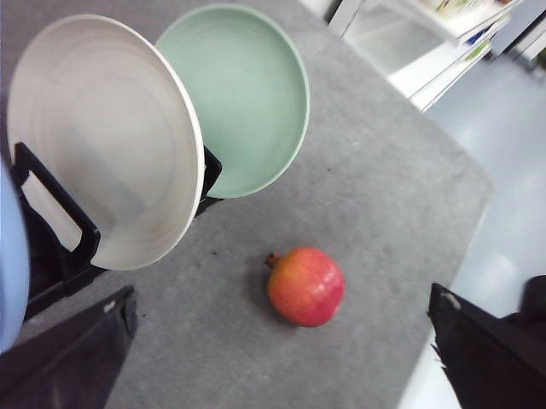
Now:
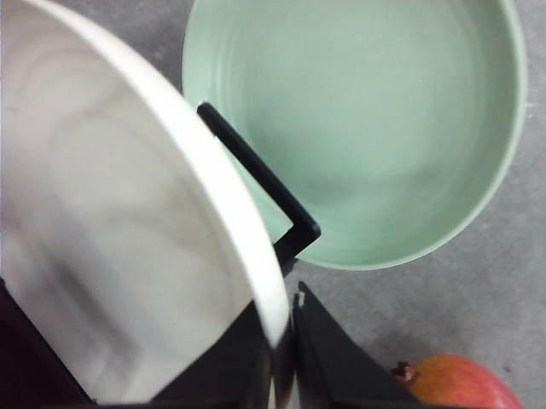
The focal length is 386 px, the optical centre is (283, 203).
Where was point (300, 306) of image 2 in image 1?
on the gripper
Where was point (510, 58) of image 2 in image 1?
[303, 75]
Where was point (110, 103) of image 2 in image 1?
[124, 68]
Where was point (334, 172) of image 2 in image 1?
[231, 145]
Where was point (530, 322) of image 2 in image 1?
[357, 256]
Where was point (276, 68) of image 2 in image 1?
[198, 88]
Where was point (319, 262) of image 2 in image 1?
[222, 196]
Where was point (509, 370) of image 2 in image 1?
[344, 280]
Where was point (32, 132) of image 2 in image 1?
[74, 85]
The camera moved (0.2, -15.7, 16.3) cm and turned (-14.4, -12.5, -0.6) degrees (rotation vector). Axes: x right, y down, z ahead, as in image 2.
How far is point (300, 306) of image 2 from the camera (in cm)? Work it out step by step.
Match in image 1: it moves with the camera, so can't triangulate
Estimated depth ≈ 10.8 cm
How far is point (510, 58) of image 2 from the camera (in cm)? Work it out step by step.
Match in image 1: (303, 75)
Lens distortion: small
Corrected for the turn = (303, 75) rotated by (14.4, 12.5, 0.6) degrees = (401, -53)
Disparity in y = -53 − 58 = -111 px
Pixels from centre = -53 − 203 = -256 px
Depth = (focal length × move down − pixels from centre × move ahead) ÷ disparity = (386 × (-15.7) − (-256) × 16.3) ÷ (-111) = (-6060.2 − (-4172.8)) ÷ (-111) = -1887.4 ÷ (-111) = 17.0 cm
